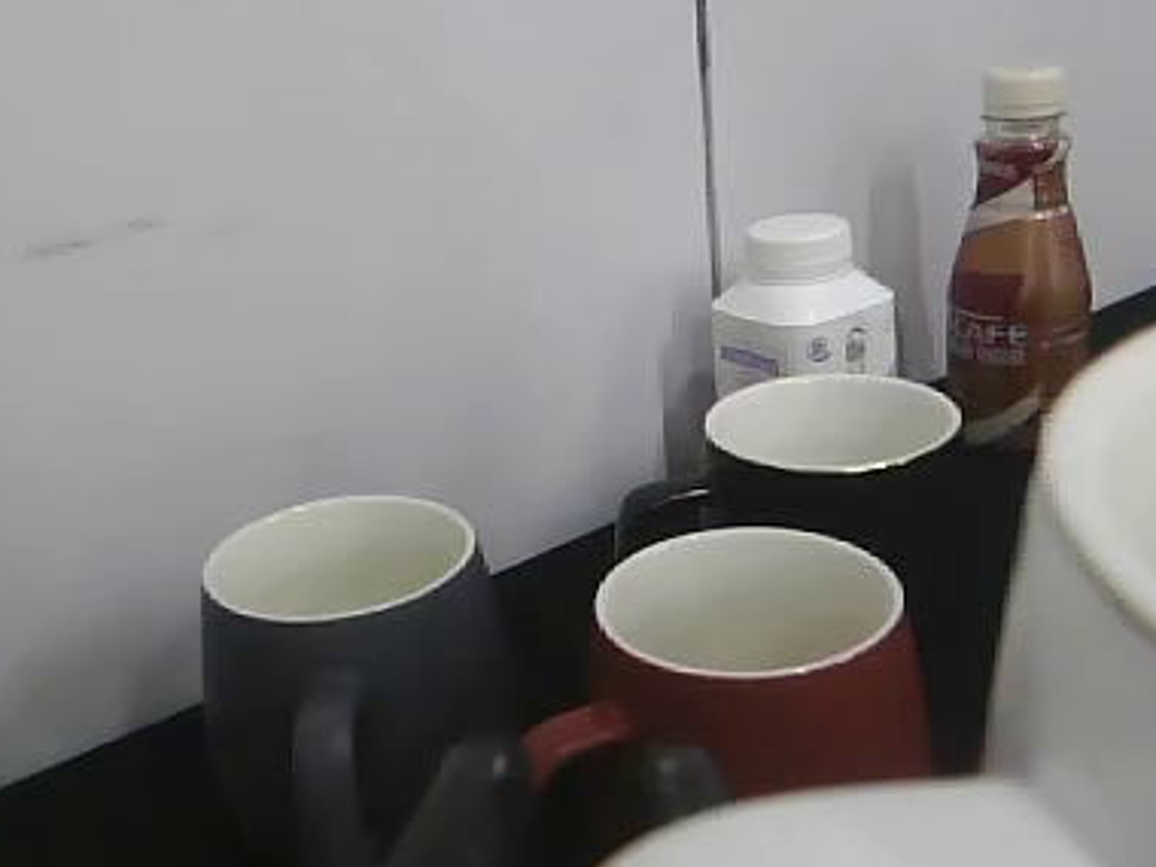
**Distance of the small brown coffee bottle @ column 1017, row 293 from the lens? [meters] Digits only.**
0.628

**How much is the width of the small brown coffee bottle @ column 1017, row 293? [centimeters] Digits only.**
5.1

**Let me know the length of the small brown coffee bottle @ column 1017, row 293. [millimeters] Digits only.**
158

